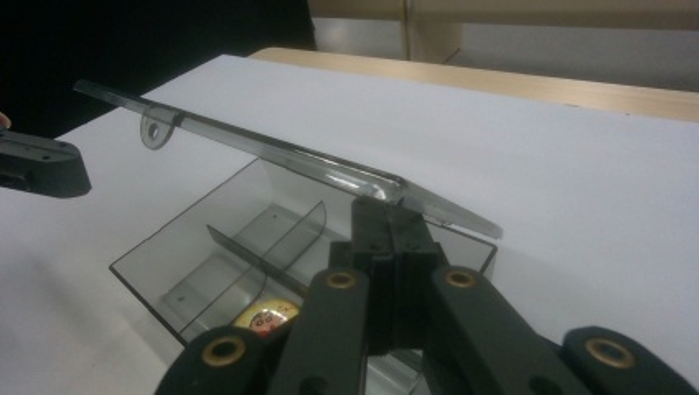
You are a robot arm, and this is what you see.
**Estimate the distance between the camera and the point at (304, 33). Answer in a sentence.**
It's about 137.8 cm away.

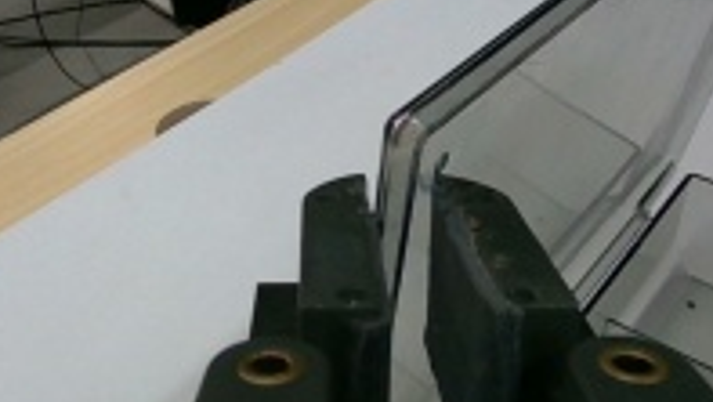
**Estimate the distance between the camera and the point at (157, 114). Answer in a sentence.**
It's about 44.5 cm away.

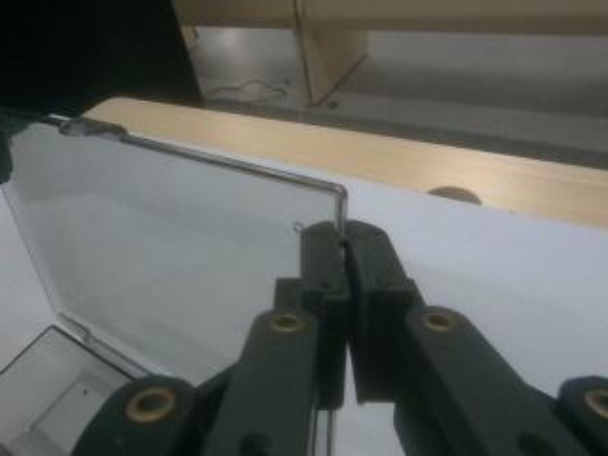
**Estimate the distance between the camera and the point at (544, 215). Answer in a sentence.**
It's about 32.8 cm away.

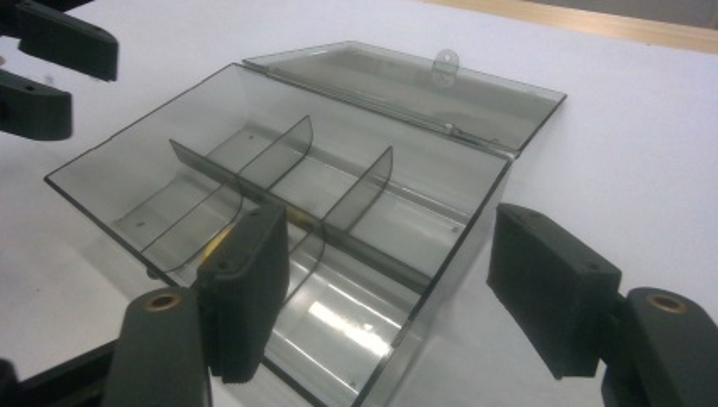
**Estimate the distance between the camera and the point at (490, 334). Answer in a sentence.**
It's about 15.3 cm away.

